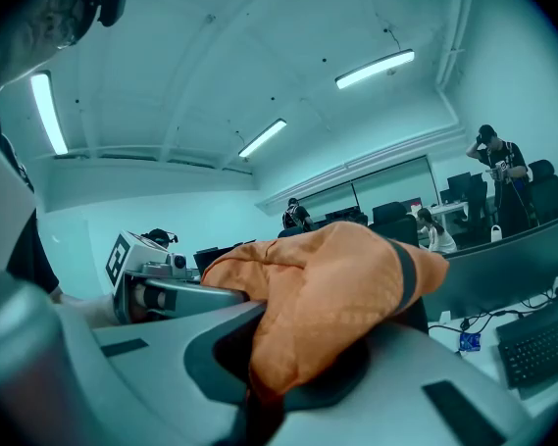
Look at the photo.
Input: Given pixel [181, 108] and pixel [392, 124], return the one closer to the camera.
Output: pixel [181, 108]
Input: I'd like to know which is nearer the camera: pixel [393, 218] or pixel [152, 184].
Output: pixel [393, 218]
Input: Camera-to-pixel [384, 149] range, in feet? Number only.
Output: 7.2
